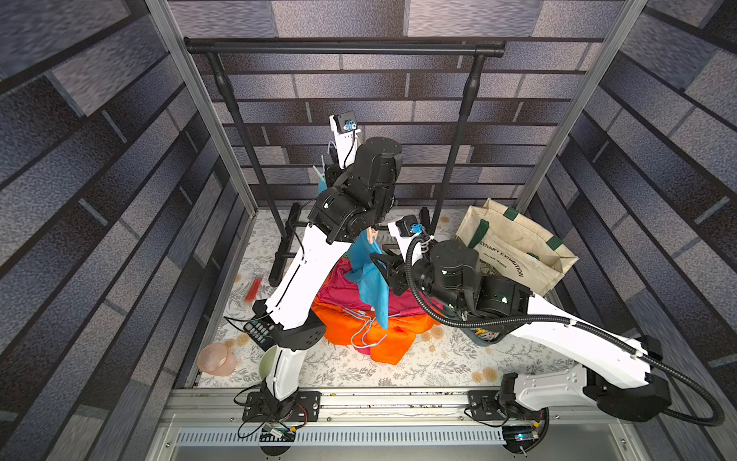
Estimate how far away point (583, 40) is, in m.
0.80
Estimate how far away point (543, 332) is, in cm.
41.1
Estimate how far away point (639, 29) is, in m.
0.71
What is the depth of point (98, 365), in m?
0.56
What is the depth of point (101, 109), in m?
0.56
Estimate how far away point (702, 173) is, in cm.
56.4
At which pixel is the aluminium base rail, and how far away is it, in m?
(361, 417), 0.746 m
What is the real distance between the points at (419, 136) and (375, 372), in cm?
80.9
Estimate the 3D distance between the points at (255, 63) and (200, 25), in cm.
14.9
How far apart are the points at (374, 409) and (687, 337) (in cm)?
73.9
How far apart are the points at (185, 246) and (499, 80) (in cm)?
108.4
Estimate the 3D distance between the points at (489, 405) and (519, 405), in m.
0.14
